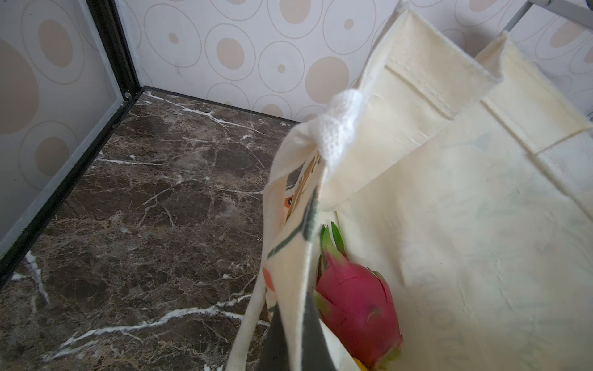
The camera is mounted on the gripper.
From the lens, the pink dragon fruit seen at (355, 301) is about nine inches away.
